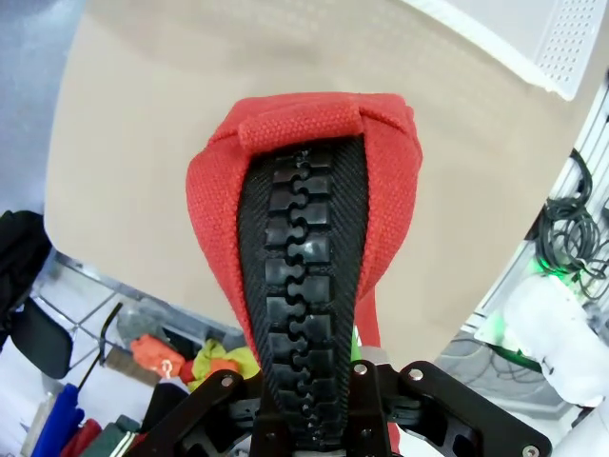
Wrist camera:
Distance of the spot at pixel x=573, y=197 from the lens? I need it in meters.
0.492
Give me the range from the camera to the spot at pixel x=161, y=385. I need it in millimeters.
1400
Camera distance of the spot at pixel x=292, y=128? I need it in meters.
0.080
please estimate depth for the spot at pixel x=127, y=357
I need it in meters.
1.537
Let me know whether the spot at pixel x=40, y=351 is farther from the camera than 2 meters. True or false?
false
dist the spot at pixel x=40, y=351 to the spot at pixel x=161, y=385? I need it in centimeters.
61.5
